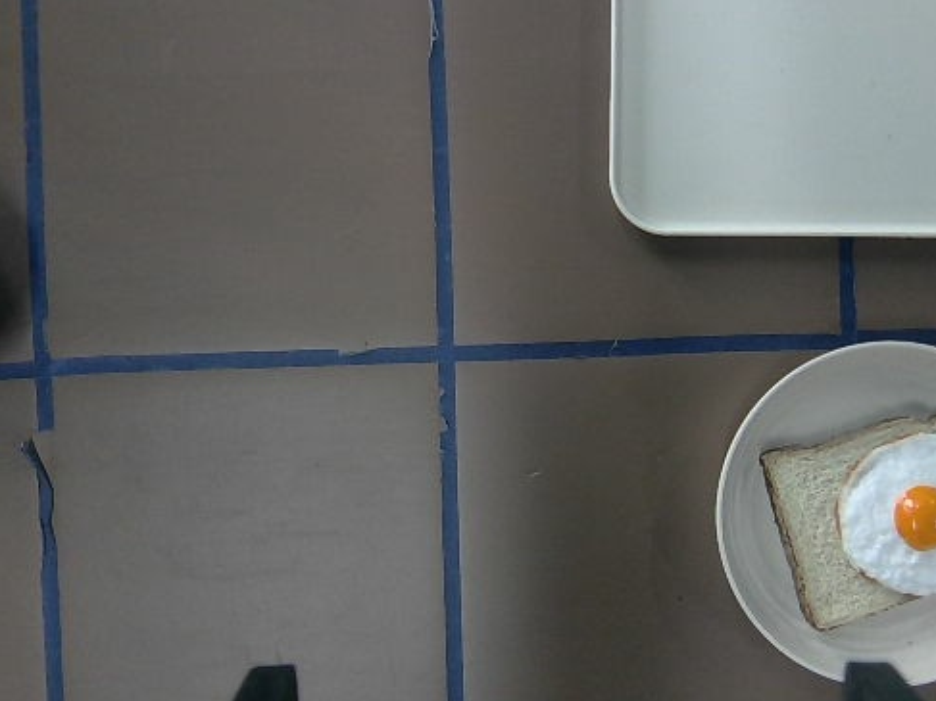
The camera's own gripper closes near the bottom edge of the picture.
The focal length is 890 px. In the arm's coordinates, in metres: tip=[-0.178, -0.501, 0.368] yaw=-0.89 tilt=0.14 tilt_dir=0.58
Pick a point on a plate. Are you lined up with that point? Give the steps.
Plate: pixel (858, 385)
Going straight down, the gripper lands at: (512, 480)
Error right in the image ≈ 0.203 m
Error up in the image ≈ 0.053 m
Image right, in the arm's axes = (cos(yaw), sin(yaw)) = (cos(-0.89), sin(-0.89)) = (0.629, -0.777)
Image up, in the arm's axes = (-sin(yaw), cos(yaw)) = (0.777, 0.629)
Move = error right × image right + error up × image up = 0.203 × (0.629, -0.777) + 0.053 × (0.777, 0.629) = (0.169, -0.124) m
Target = tip + move = (-0.178, -0.501) + (0.169, -0.124) = (-0.009, -0.625) m
Distance to move = √(0.169² + (-0.124)²) = 0.210 m
Lined up (within 0.02 m)? 0.210 ≥ 0.02, so no
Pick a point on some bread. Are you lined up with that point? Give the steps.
Bread: pixel (806, 479)
Going straight down, the gripper lands at: (512, 480)
Error right in the image ≈ 0.168 m
Error up in the image ≈ -0.001 m
Image right, in the arm's axes = (cos(yaw), sin(yaw)) = (cos(-0.89), sin(-0.89)) = (0.629, -0.777)
Image up, in the arm's axes = (-sin(yaw), cos(yaw)) = (0.777, 0.629)
Move = error right × image right + error up × image up = 0.168 × (0.629, -0.777) + (-0.001) × (0.777, 0.629) = (0.105, -0.131) m
Target = tip + move = (-0.178, -0.501) + (0.105, -0.131) = (-0.073, -0.632) m
Distance to move = √(0.105² + (-0.131)²) = 0.168 m
Lined up (within 0.02 m)? 0.168 ≥ 0.02, so no
